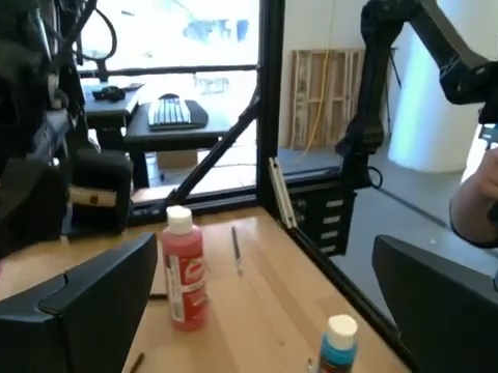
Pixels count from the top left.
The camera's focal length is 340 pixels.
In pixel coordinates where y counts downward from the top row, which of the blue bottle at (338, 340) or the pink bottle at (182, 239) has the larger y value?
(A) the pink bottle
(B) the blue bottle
B
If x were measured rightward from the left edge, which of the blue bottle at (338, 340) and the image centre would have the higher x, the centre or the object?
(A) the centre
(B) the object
B
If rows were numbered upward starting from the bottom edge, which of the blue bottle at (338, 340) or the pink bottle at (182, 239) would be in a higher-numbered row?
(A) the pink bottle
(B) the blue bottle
A
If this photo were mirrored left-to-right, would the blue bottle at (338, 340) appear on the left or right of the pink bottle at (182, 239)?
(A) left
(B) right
A
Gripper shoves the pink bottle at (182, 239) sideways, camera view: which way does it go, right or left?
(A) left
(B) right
A
